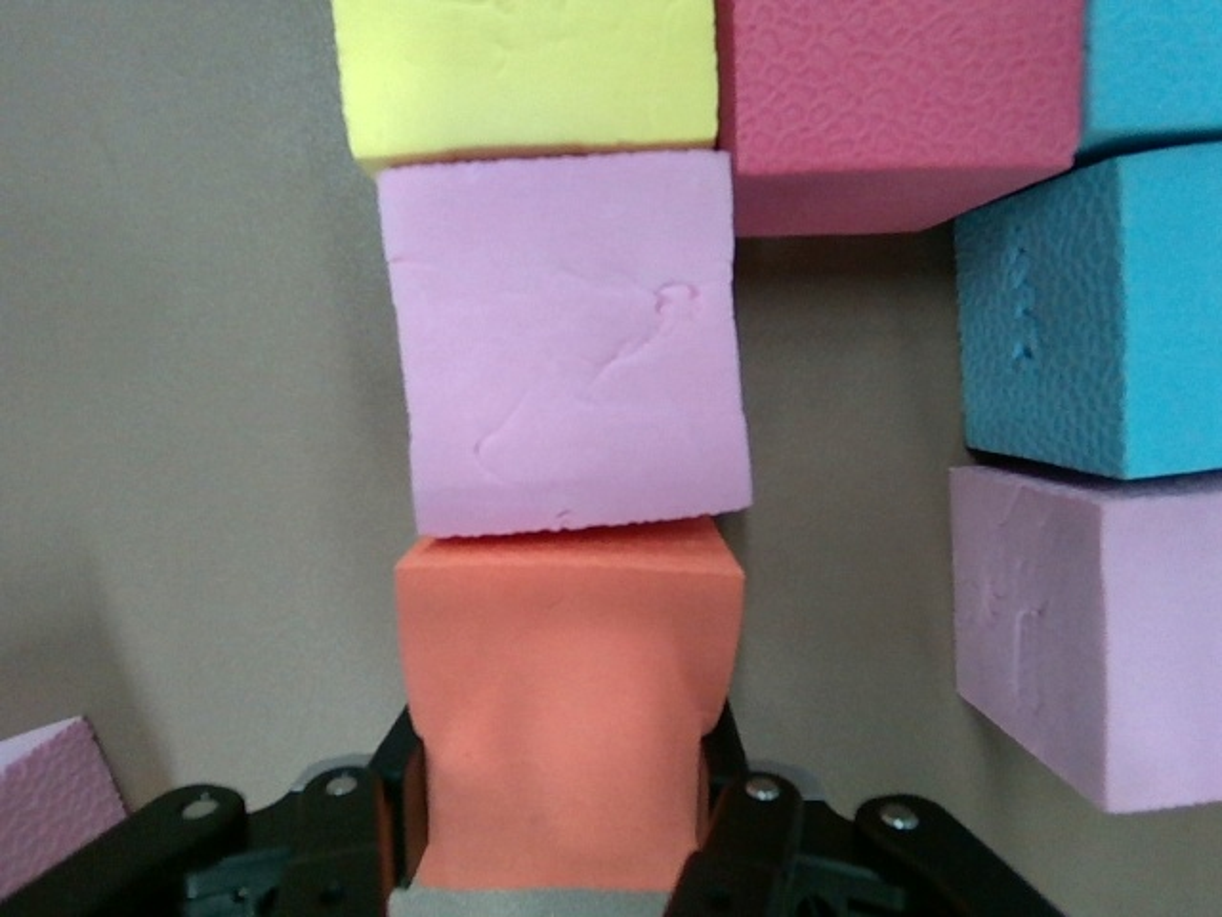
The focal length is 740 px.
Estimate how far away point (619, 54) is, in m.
0.123
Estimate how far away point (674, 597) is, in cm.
12.8
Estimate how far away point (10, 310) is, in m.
0.178
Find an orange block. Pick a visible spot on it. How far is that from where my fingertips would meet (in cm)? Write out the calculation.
Where the fingertips would meet: at (570, 746), depth ≈ 16.4 cm
Orange block: at (568, 709), depth ≈ 13.1 cm
Forward = object depth - fingertip depth = 13.1 - 16.4 = -3.3 cm
Right of the fingertips ≈ 0.2 cm
Down from the fingertips ≈ -1.9 cm
Total distance = √(forward² + right² + down²) = √((-3.3)² + 0.2² + (-1.9)²) = 3.8 cm
